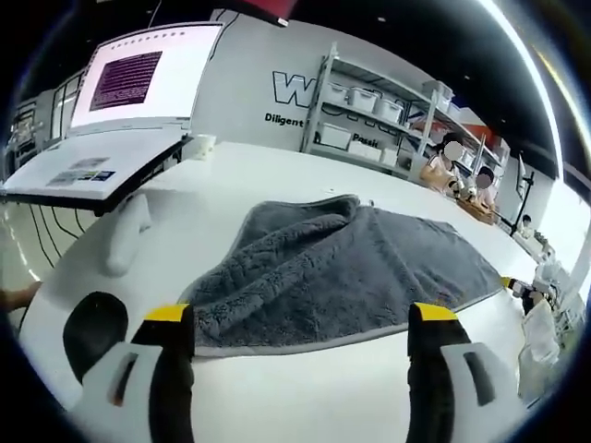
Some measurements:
In the comparison between the white table at (267, 170) and the spot at (378, 124), the closer to the camera is the white table at (267, 170).
In the comparison between the spot at (168, 185) and the spot at (322, 174), the closer to the camera is the spot at (168, 185).
In the comparison between the spot at (277, 135) and the spot at (186, 237), the closer to the camera is the spot at (186, 237).
The spot at (297, 126) has a depth from the camera of 2.51 metres.
Between the spot at (289, 100) and the white table at (267, 170), the distance is 2.27 metres.
The estimated depth of the spot at (289, 100) from the camera is 2.31 metres.
Taking depth into account, the spot at (322, 174) and the spot at (186, 237) are 0.55 metres apart.
A straight line from the spot at (277, 135) to the spot at (168, 185) would be 2.45 metres long.
